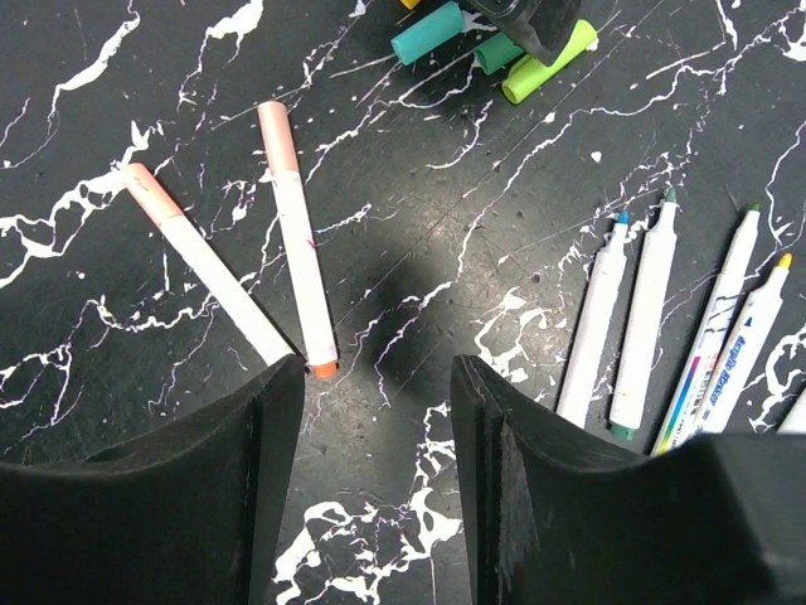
fingers to the green cap located at [527, 74] how far
I need it in centimeters. roughly 14.1 cm
